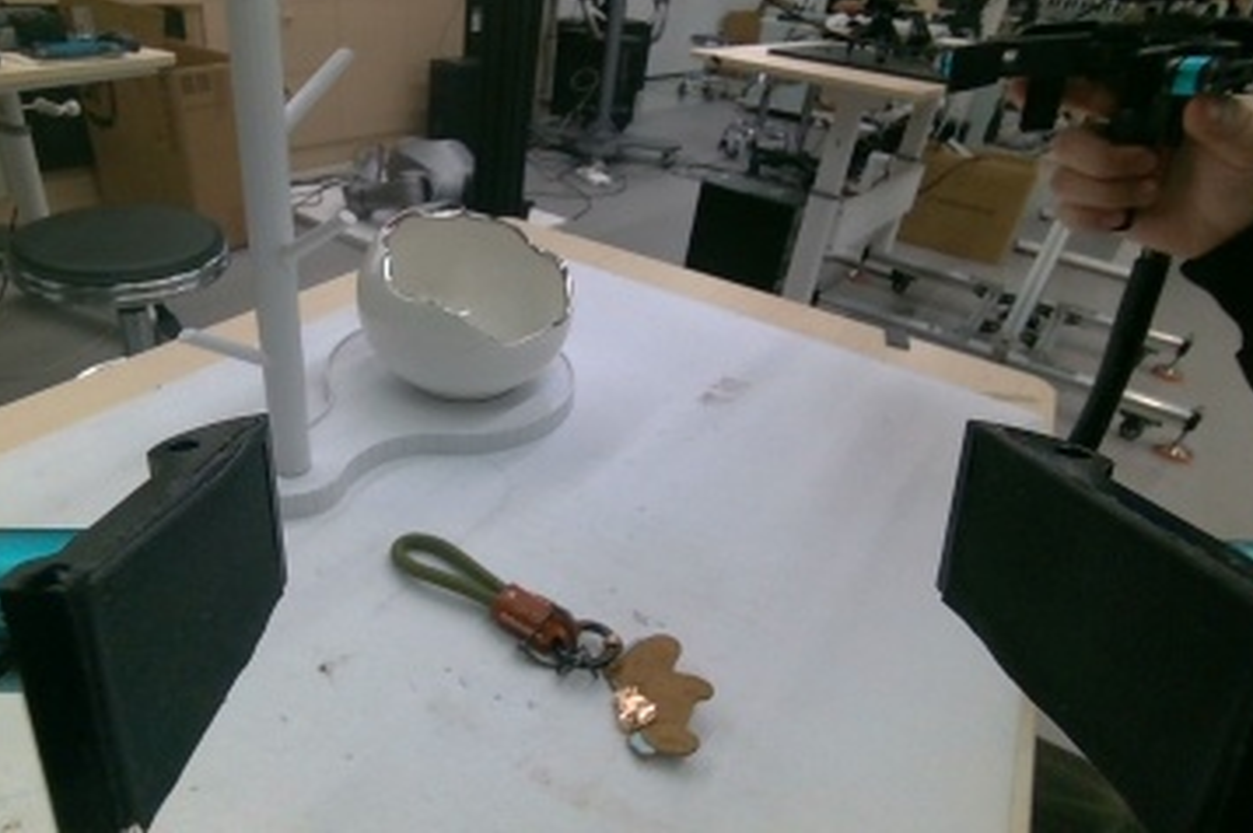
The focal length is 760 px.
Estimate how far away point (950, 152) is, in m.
2.83
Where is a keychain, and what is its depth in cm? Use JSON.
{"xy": [568, 645], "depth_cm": 33.1}
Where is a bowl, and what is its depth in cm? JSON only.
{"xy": [460, 288], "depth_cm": 52.1}
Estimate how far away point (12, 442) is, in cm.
44.2
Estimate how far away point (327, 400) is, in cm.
48.2
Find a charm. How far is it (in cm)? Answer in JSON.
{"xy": [656, 694], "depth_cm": 31.7}
